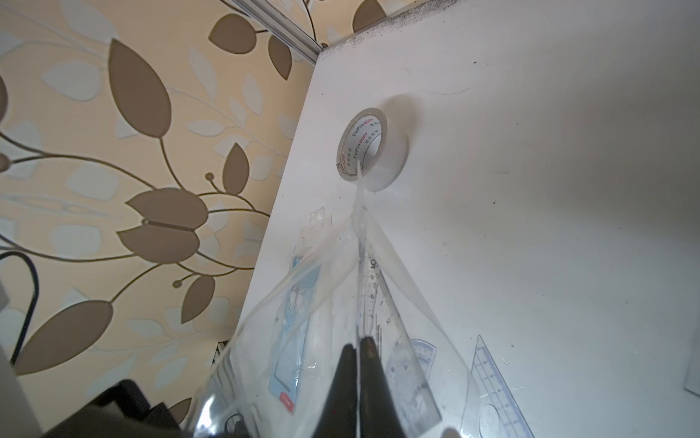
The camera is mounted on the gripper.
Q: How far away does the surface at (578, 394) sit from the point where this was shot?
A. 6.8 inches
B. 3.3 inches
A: A
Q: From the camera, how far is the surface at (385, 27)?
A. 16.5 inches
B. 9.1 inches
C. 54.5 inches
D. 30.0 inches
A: A
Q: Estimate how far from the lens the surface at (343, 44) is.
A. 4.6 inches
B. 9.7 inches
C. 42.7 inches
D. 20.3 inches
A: D
